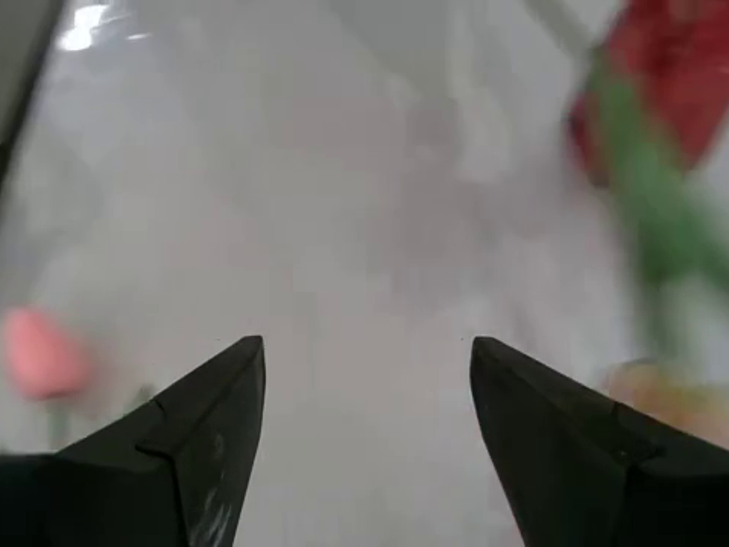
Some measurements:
how far away is point [257, 163] from the camera in this shot
I need it in centimeters. Reply in plain English.
Answer: Point [257, 163] is at a depth of 29.6 cm.
Next, the distance between point [257, 163] and point [439, 283]. I need it in centimeters. Reply in plain English.
Answer: The distance of point [257, 163] from point [439, 283] is about 13.5 cm.
distance from point [603, 207] to point [331, 514]? I need it in centimeters. Reply in plain English.
Answer: Point [603, 207] and point [331, 514] sit about 19.4 cm from each other.
Identify whichever of point [577, 56] and point [331, 514] lies farther from the camera. Reply in plain English.
Answer: As for point [577, 56] and point [331, 514], the farther away is point [577, 56].
Point [603, 207] vs point [392, 432], which is nearer the lens? Reply in plain English.
Answer: Comparing point [603, 207] with point [392, 432], the nearer to the camera is point [392, 432].
Tell me the distance between the camera and point [439, 283]. I need it in centimeters. Reply in plain English.
Answer: The range from the camera to point [439, 283] is 24.3 cm.
Could you estimate how far point [637, 119] is from the camera? I need it in centimeters. Reply in plain English.
Answer: The distance from the camera to point [637, 119] is 22.4 cm.
How much is the distance from point [637, 119] to point [577, 56]? I need it in centimeters. Reply in plain English.
Answer: The vector from point [637, 119] to point [577, 56] has a length of 10.4 cm.
